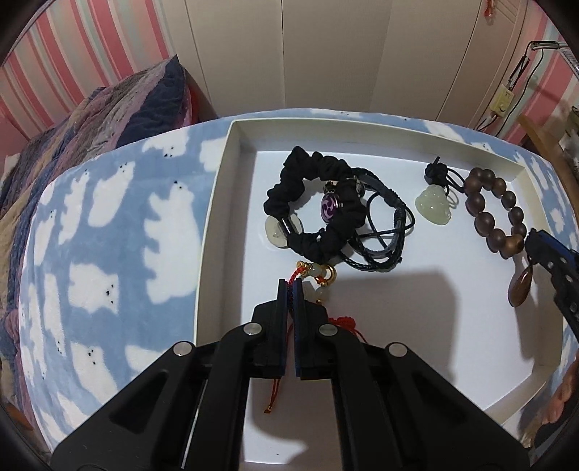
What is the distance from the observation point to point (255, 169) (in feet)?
0.541

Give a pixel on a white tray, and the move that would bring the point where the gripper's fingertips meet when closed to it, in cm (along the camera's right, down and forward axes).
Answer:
[224,188], offset (-4.0, -6.1, 0.3)

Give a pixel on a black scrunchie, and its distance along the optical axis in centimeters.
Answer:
(308, 202), 15.4 centimeters

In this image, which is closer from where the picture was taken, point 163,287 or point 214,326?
point 214,326

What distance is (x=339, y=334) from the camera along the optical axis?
2.89 inches

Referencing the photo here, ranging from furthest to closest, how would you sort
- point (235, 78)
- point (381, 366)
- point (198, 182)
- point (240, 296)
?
point (235, 78)
point (198, 182)
point (240, 296)
point (381, 366)

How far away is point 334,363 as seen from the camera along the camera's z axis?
0.063m

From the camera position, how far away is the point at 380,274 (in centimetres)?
13.4

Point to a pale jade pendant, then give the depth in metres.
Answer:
(432,206), 0.144 metres

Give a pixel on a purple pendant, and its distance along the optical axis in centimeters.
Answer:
[331,209], 12.7 centimeters

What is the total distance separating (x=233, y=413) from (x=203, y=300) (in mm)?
66

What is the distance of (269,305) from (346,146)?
5.26 inches

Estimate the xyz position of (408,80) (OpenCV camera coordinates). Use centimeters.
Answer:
(52.6, -66.6, 72.1)

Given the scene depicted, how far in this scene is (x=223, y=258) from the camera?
0.127m

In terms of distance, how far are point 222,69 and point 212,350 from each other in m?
0.914

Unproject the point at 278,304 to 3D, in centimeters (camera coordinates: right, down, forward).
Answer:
(-0.5, 3.2, 9.5)

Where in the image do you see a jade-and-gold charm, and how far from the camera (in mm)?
(318,277), 132 mm

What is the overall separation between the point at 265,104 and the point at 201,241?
0.898 metres

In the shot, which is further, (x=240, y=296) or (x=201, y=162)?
(x=201, y=162)

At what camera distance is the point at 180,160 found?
0.171 metres

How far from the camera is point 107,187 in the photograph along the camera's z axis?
0.162m

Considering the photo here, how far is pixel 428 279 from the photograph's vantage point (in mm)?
132

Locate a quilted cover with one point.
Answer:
(90, 116)
